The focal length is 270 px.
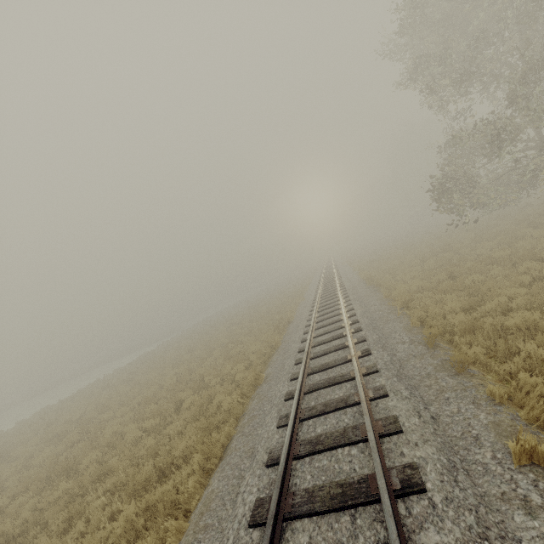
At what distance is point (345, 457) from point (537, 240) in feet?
45.1

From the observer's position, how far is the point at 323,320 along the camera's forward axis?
13.2 meters

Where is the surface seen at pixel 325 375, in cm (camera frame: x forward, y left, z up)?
(752, -149, -285)

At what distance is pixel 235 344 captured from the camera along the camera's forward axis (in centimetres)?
1717

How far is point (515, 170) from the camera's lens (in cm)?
1761

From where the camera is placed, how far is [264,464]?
200 inches

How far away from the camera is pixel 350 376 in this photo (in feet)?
22.2

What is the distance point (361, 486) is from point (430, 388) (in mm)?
2610

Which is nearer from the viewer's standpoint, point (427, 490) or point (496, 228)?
point (427, 490)

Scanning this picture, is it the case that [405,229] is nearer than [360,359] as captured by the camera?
No

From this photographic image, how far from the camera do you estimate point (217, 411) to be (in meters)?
9.54

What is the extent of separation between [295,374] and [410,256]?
17098 millimetres

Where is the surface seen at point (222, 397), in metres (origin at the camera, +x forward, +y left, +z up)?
(9.80, 1.79, -4.52)

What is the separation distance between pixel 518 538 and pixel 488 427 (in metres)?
1.59

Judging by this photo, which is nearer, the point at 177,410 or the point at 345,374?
the point at 345,374

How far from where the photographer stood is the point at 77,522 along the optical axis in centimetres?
618

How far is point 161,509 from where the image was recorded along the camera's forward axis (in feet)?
17.8

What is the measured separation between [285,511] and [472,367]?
4.85 meters

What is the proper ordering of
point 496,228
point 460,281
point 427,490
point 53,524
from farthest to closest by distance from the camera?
point 496,228 → point 460,281 → point 53,524 → point 427,490

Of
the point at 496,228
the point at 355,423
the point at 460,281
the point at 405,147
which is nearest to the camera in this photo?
the point at 355,423

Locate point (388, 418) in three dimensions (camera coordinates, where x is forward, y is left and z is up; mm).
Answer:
(4770, -2049, -2571)

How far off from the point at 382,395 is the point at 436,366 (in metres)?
1.58
